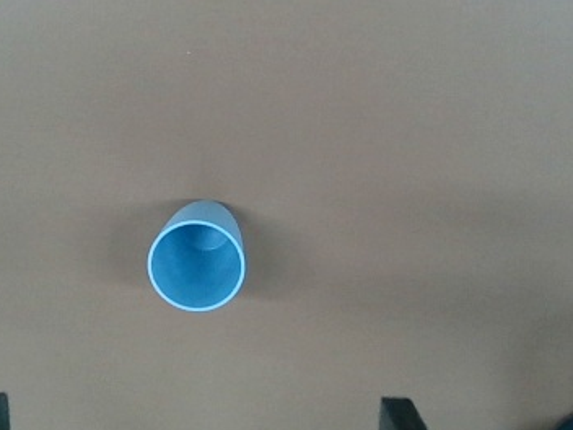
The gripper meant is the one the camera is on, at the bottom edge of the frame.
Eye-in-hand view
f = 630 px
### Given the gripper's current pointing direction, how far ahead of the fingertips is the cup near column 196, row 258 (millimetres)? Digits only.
421

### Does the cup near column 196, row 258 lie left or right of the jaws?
left

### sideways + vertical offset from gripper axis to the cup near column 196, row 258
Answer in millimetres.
left: 28; down: 59

